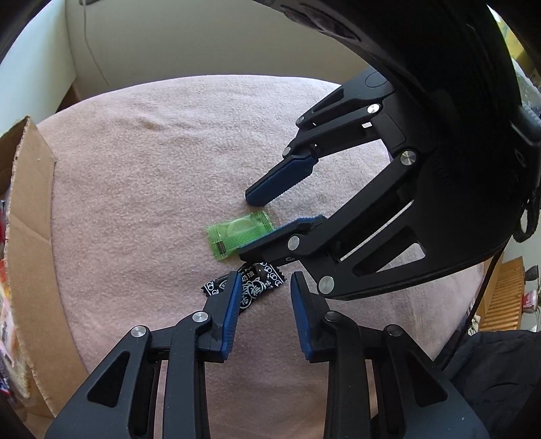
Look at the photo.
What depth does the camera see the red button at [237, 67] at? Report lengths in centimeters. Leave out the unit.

not in frame

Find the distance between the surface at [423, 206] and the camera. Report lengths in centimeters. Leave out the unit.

5.1

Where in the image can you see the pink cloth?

[135, 151]

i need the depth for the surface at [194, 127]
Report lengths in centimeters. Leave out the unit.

16.5

